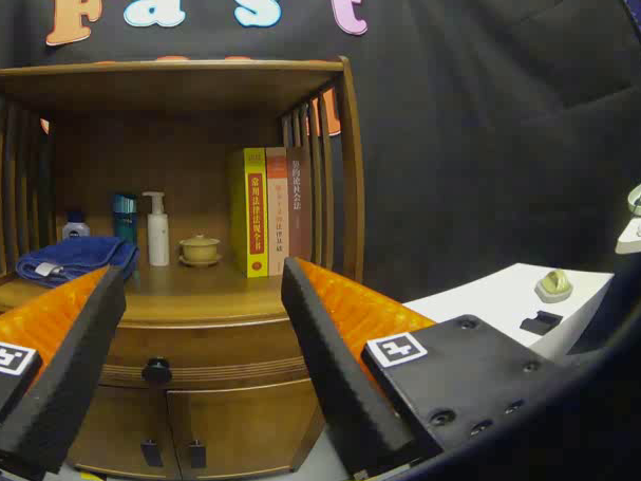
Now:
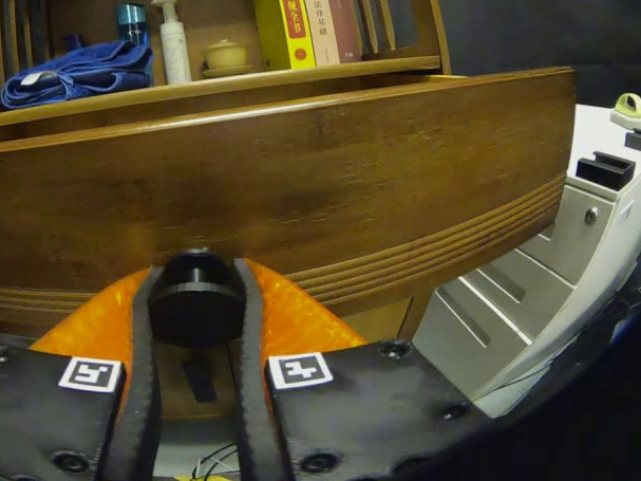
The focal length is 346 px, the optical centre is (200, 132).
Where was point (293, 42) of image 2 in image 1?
[252, 257]
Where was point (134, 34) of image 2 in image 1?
[126, 223]
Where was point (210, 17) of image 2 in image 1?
[193, 202]
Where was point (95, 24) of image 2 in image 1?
[93, 194]
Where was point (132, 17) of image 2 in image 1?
[125, 207]
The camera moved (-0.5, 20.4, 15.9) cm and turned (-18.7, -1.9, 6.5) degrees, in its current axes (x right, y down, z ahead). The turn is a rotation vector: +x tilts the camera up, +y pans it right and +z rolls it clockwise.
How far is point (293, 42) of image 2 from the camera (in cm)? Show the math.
In image 1: (252, 257)
Lens distortion: too large to triangulate
Depth ≈ 49.0 cm
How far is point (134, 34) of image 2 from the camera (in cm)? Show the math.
In image 1: (126, 223)
Lens distortion: too large to triangulate
Depth ≈ 63.2 cm
